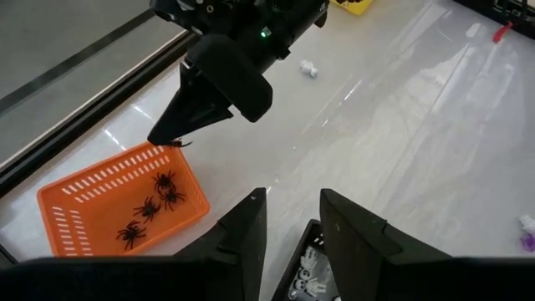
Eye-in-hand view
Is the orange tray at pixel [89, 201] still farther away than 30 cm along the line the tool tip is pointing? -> No
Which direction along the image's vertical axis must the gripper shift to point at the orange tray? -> Down
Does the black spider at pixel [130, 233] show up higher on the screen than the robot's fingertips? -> No
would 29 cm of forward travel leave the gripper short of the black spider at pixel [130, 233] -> No
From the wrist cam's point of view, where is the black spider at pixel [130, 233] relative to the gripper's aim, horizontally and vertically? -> 18 cm to the left / 15 cm down
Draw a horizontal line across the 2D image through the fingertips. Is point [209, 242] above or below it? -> Below
